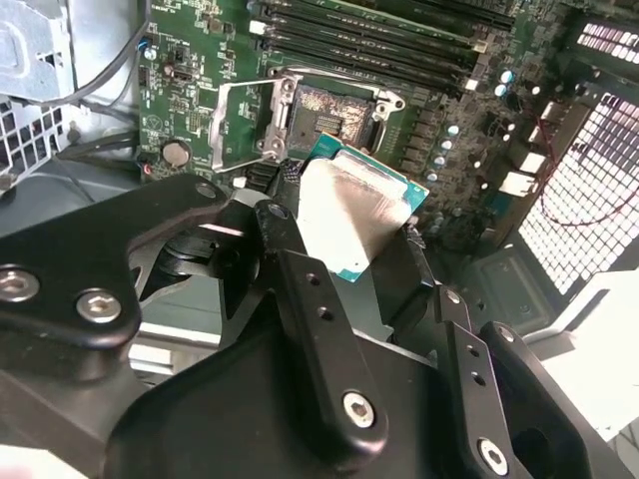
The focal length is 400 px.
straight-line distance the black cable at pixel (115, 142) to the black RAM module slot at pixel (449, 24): 10.6 in
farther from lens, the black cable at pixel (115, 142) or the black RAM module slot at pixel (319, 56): The black cable
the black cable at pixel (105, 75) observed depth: 9.3 in
